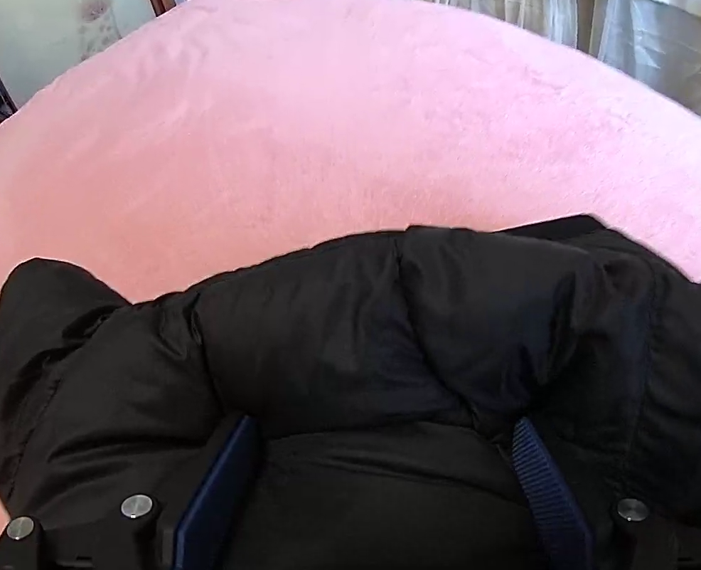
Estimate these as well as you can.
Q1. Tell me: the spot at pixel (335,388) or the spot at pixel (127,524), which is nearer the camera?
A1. The spot at pixel (127,524)

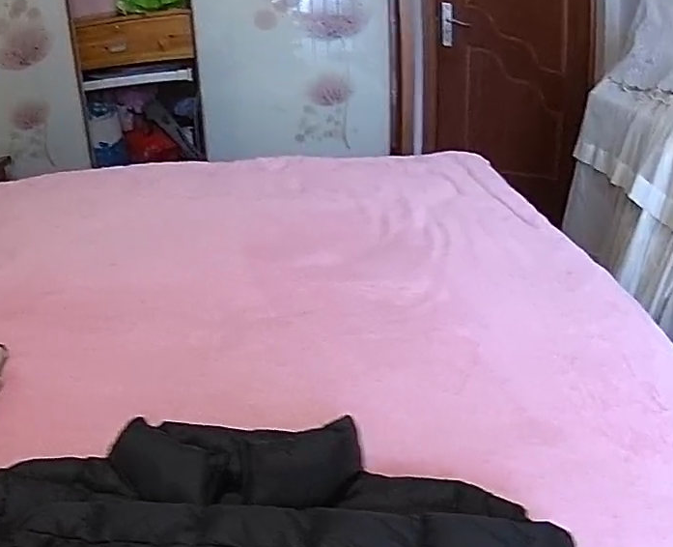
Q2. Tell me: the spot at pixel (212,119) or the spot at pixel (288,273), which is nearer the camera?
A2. The spot at pixel (288,273)

